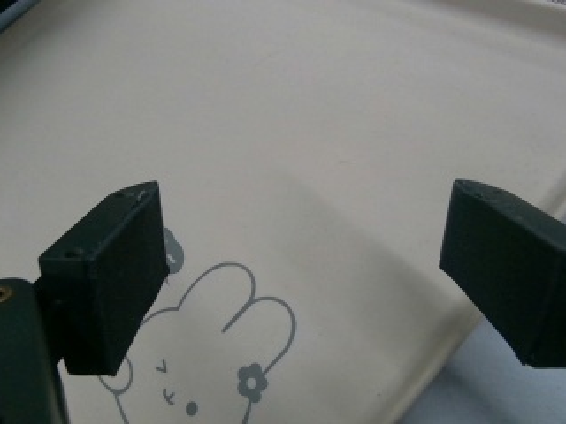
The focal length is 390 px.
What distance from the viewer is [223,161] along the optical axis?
0.597ft

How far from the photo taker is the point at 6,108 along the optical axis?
262 mm

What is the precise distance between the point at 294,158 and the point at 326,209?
0.101 feet

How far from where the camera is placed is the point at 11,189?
22.0 cm

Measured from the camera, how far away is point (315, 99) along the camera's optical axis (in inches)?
7.20

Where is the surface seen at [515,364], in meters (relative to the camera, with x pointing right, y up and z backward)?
(0.068, -0.045, -0.113)

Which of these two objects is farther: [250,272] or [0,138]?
[0,138]

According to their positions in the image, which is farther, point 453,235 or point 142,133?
point 142,133

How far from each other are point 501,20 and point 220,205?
14.9cm

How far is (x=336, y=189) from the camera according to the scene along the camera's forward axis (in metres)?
0.156

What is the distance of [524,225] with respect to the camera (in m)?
0.076

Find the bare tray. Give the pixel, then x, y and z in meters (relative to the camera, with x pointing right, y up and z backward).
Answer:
(326, 115), at (0.020, 0.044, -0.176)

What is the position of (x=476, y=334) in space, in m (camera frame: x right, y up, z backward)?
(0.060, -0.038, -0.119)

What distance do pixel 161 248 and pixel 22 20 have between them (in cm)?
32.3

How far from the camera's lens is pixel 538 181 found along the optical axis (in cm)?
13.3

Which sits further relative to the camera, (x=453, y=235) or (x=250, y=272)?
(x=250, y=272)

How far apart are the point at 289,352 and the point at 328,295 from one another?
0.077 ft

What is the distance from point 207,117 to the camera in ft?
0.655
